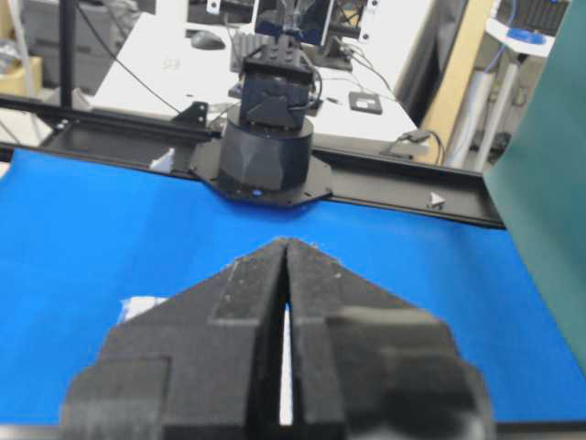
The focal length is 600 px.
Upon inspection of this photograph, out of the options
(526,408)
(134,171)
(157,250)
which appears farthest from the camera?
(134,171)

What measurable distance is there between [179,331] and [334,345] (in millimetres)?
21

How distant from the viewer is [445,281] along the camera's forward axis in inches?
27.85

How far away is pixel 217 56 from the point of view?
1.37 m

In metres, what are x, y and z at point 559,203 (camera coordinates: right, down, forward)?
(0.309, -0.029, 0.680)

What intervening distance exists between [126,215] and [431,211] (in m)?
0.43

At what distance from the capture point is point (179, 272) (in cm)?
63.1

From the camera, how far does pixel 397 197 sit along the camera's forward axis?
889 millimetres

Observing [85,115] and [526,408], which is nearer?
[526,408]

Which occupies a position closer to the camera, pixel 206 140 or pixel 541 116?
pixel 541 116

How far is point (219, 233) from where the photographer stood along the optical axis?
2.338ft

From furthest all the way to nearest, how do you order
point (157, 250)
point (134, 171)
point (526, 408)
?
1. point (134, 171)
2. point (157, 250)
3. point (526, 408)

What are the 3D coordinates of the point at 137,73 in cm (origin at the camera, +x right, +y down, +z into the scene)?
(-29.7, -30.3, 116.6)

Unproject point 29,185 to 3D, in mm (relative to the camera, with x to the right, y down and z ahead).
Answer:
(-319, -53, 730)

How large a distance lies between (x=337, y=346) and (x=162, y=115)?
0.98 metres

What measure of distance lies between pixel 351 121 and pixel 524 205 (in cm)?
46.4

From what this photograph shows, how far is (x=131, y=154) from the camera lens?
0.86 meters

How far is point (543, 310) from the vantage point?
27.27 inches

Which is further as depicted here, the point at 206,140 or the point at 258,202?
the point at 206,140

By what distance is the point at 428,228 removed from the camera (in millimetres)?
816

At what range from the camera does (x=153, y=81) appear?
1.15 m

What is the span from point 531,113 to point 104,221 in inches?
21.63

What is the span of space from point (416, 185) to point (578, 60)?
1.074 feet
